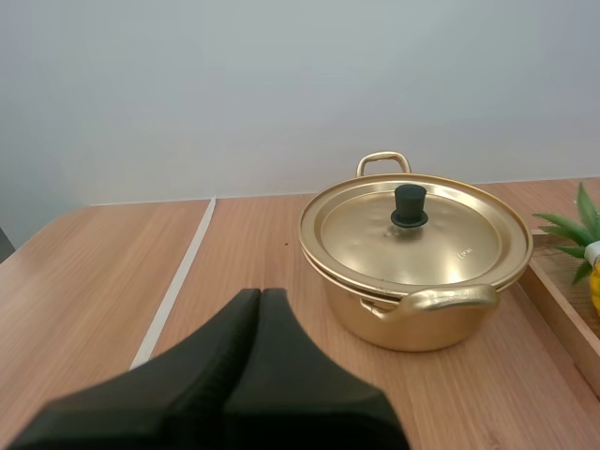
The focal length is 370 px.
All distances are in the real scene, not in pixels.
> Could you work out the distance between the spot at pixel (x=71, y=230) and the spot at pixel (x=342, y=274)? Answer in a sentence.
I'd say 0.390m.
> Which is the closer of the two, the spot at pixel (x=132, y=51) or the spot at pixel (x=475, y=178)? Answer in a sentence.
The spot at pixel (x=132, y=51) is nearer.
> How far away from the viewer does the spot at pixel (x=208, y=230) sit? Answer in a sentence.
The spot at pixel (x=208, y=230) sits about 0.435m away.
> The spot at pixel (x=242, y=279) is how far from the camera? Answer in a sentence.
That's 0.352m.
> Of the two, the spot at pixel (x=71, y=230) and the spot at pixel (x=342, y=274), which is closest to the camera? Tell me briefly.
Should be the spot at pixel (x=342, y=274).
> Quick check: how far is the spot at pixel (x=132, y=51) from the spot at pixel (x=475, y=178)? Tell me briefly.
0.447m or so.
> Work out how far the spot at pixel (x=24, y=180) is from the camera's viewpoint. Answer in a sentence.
Its depth is about 0.494m.
